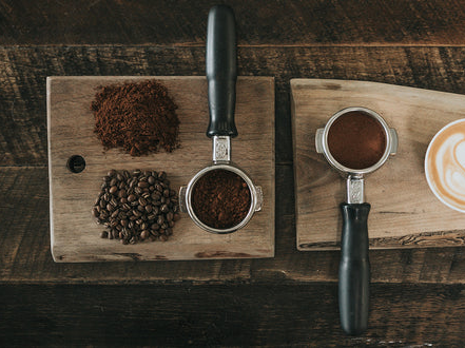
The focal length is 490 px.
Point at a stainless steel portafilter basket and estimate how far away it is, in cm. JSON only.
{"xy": [221, 113], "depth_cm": 44.6}
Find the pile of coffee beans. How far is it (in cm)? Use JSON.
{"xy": [136, 206], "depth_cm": 48.3}
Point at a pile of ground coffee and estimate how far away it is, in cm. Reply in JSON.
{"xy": [136, 117], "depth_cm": 46.5}
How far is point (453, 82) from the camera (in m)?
0.53
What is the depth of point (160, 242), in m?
0.49
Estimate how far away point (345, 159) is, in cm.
47.0
